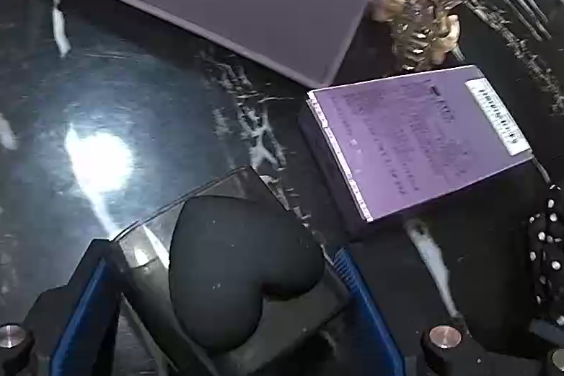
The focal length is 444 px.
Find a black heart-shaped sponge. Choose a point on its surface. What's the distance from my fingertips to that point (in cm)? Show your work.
Where the fingertips would meet: at (221, 249), depth ≈ 13.1 cm
Black heart-shaped sponge: at (245, 287), depth ≈ 8.5 cm
Forward = object depth - fingertip depth = 8.5 - 13.1 = -4.6 cm
Right of the fingertips ≈ 0.5 cm
Down from the fingertips ≈ -0.4 cm
Total distance = √(forward² + right² + down²) = √((-4.6)² + 0.5² + (-0.4)²) = 4.6 cm
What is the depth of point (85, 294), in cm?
9.0
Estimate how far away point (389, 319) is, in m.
0.08
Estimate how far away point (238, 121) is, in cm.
15.9
